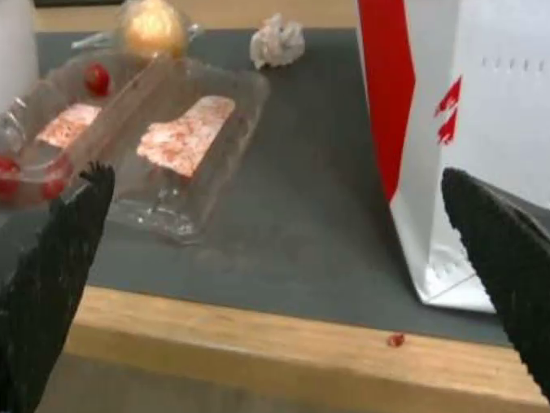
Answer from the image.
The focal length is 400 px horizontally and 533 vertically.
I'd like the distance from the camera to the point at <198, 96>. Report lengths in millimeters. 383
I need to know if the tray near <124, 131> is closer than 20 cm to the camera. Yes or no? no
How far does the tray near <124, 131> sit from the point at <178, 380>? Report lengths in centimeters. 18.6
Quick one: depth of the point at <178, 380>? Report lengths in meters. 0.217
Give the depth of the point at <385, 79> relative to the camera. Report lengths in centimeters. 21.4
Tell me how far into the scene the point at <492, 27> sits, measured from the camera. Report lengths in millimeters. 160
